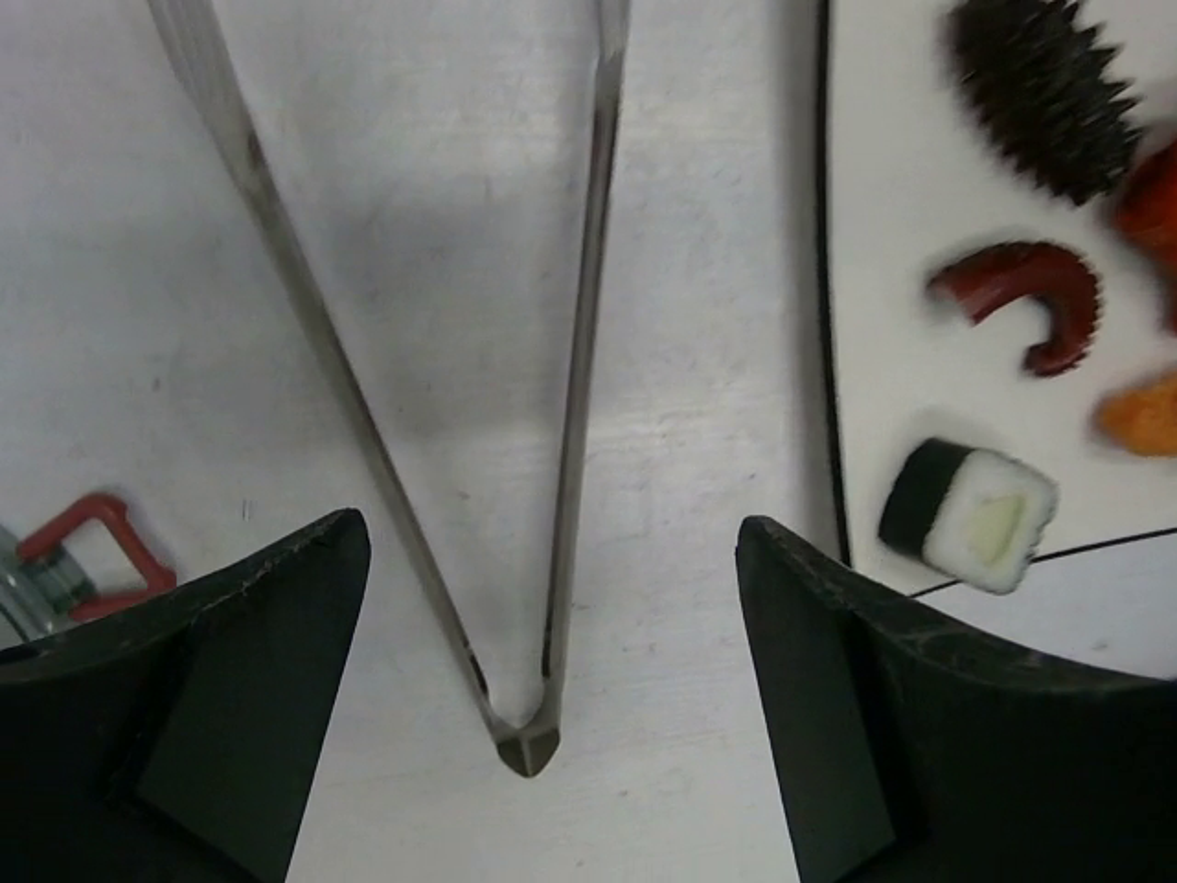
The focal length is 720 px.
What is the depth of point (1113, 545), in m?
0.278
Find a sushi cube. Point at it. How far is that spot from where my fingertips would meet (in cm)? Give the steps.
Where the fingertips would meet: at (548, 529), depth ≈ 14.9 cm
Sushi cube: at (970, 510), depth ≈ 21.8 cm
Ahead = object depth - fingertip depth = 21.8 - 14.9 = 6.9 cm
Right of the fingertips ≈ 12.6 cm
Down from the fingertips ≈ 0.2 cm
Straight-line distance = √(ahead² + right² + down²) = √(6.9² + 12.6² + 0.2²) = 14.4 cm
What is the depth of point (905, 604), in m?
0.095
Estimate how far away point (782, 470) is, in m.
0.247
